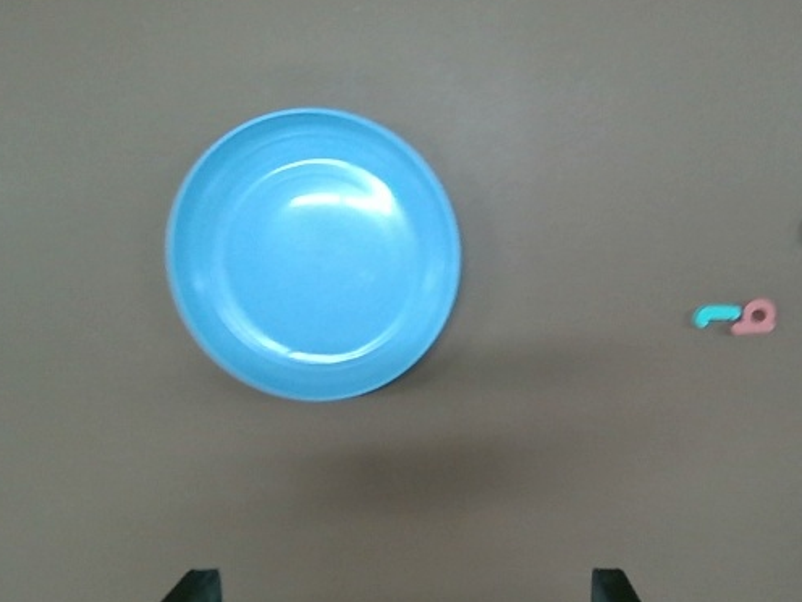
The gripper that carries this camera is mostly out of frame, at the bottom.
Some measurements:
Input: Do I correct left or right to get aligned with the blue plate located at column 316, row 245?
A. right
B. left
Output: B
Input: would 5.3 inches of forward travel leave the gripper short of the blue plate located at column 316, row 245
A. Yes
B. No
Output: A
